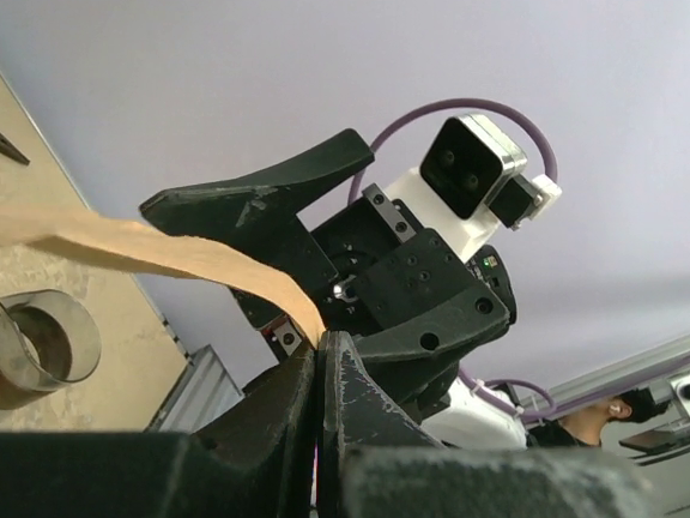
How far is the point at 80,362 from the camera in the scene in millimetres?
389

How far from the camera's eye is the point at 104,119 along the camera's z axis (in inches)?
27.58

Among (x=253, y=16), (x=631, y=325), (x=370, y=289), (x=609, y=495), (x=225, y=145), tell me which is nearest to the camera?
(x=609, y=495)

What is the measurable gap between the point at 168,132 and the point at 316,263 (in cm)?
52.3

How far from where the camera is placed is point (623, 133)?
2.172 ft

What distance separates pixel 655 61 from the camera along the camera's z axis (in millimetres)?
629

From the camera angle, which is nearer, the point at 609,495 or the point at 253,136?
the point at 609,495

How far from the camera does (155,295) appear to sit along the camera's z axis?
76.6cm

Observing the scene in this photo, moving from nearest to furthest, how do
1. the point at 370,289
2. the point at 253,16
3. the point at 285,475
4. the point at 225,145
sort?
the point at 285,475
the point at 370,289
the point at 253,16
the point at 225,145

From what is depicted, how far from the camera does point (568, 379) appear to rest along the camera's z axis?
2.597 ft

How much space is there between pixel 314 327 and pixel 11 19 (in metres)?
0.752

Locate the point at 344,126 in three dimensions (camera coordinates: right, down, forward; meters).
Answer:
(-0.001, -0.176, 0.683)

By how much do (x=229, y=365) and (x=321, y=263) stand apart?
24.59 inches

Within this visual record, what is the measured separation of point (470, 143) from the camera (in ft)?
0.819

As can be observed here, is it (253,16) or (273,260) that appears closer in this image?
(273,260)

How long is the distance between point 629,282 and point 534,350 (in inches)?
6.62

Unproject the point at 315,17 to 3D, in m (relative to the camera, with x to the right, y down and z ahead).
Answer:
(-0.037, -0.303, 0.642)

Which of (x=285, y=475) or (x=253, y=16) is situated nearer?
(x=285, y=475)

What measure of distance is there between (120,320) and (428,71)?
502 millimetres

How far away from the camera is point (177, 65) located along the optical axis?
0.672 m

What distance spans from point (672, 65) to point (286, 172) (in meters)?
0.616

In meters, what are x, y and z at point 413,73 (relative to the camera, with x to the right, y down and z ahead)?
(0.089, -0.237, 0.656)

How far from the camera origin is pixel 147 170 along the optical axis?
28.33 inches
